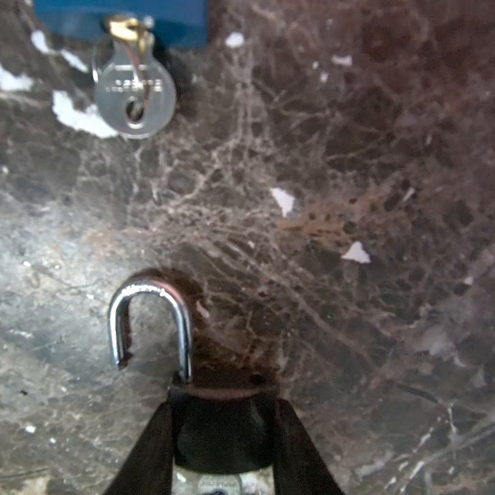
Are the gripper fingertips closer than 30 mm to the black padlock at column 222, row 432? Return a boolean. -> True
